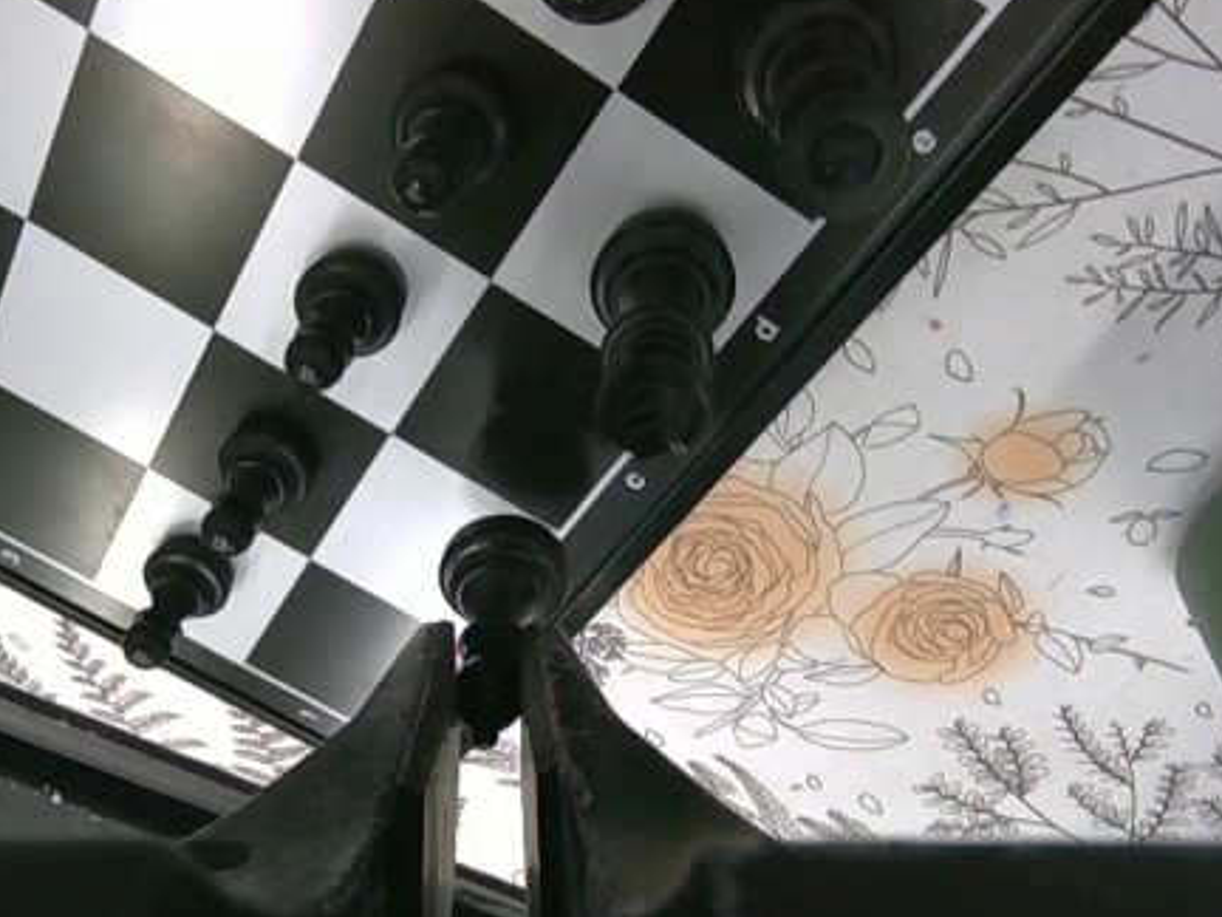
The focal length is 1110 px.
Q: With pixel x increasing to the right, is the image centre's x minus the black pawn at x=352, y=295's x-coordinate positive or negative?
A: positive
Q: Does moving the black pawn to the image centre require decreasing its x-coordinate?
A: no
